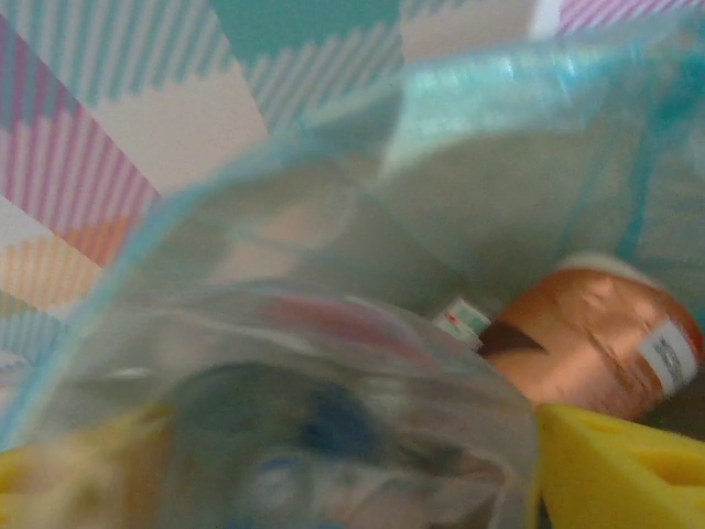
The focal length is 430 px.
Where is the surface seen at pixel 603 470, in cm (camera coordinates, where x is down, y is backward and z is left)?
(3.1, -6.6, -3.9)

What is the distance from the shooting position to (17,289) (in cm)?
36.2

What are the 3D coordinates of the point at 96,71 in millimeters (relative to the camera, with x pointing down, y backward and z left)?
(-98, -216, 127)

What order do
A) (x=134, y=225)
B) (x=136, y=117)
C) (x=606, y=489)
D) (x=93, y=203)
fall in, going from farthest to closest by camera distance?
(x=134, y=225) > (x=93, y=203) > (x=136, y=117) > (x=606, y=489)

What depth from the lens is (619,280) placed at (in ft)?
0.50

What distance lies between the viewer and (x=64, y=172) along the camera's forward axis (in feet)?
0.87

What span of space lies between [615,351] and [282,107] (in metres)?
0.21

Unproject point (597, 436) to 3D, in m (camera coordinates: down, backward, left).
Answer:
(0.029, -0.073, -0.043)

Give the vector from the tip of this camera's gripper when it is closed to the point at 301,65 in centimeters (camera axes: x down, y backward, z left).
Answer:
(-14.4, -14.1, 2.7)

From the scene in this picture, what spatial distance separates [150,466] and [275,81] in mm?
214

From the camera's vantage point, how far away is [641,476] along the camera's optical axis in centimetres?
6.2

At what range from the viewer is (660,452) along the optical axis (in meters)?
0.07

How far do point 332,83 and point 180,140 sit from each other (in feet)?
0.32

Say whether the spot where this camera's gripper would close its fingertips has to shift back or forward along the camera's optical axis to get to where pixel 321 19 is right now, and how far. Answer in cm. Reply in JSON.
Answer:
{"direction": "forward", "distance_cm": 12.2}

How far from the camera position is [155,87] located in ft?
0.75

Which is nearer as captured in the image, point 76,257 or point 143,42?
point 143,42

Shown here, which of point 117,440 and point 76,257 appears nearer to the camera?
point 117,440

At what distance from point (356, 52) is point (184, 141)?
0.379ft

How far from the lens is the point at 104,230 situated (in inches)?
12.56

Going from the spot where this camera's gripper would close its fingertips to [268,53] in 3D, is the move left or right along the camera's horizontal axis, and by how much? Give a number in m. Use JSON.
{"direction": "left", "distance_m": 0.043}

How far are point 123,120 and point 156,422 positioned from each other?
21.7 cm

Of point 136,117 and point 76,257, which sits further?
point 76,257

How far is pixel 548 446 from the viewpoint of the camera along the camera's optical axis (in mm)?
82

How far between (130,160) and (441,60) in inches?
7.77

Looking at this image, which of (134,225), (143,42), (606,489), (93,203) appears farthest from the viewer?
(134,225)

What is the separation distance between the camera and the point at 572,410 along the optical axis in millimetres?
85

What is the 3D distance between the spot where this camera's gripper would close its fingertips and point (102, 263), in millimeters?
332
